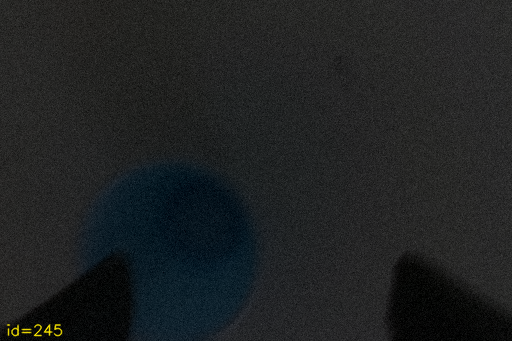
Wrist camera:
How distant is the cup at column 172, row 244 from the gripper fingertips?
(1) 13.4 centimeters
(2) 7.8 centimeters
(1)
